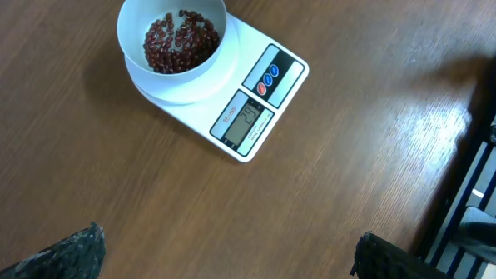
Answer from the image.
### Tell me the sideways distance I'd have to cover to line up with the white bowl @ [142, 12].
left by 10.9 centimetres

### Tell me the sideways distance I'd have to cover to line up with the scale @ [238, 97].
right by 0.5 centimetres

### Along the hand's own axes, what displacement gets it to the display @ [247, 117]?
right by 1.6 centimetres, down by 3.8 centimetres, forward by 24.9 centimetres

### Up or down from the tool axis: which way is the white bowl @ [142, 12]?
up

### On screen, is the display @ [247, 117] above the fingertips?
yes

